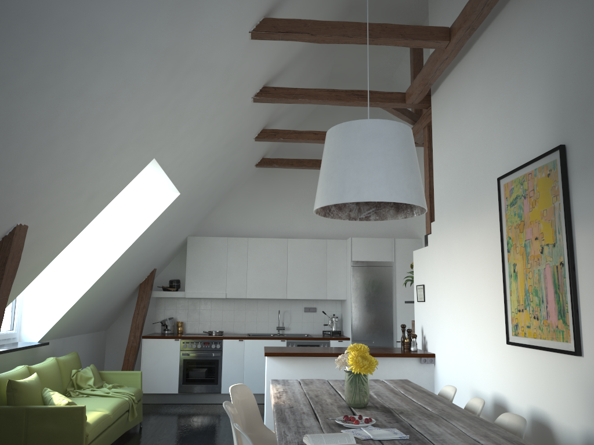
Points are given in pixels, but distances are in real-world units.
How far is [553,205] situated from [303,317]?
548 cm

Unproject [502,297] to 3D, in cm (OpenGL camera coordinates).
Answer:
(147, -54, -369)

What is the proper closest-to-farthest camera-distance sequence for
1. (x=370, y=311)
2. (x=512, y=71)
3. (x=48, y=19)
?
1. (x=48, y=19)
2. (x=512, y=71)
3. (x=370, y=311)

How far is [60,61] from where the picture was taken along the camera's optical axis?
246cm

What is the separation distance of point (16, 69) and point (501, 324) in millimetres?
3366

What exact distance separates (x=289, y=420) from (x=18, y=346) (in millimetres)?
3369

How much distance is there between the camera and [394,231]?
27.5ft

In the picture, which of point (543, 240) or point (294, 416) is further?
point (543, 240)

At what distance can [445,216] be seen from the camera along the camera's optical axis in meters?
4.87

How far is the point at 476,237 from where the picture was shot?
13.7 feet

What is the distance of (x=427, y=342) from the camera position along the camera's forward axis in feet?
17.5

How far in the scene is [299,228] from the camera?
326 inches

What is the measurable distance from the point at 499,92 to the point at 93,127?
112 inches

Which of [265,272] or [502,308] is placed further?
[265,272]

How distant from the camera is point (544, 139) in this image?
10.5ft

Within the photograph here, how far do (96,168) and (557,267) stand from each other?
9.98 ft

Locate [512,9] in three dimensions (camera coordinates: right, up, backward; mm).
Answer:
(1526, 1509, -3642)

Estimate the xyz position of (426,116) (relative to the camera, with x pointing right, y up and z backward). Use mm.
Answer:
(1397, 1146, -5569)

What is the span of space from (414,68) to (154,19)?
407 cm

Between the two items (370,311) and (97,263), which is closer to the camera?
(97,263)

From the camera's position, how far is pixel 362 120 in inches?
119

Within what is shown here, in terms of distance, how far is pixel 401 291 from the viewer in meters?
7.50

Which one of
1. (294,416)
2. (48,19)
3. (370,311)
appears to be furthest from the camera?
(370,311)
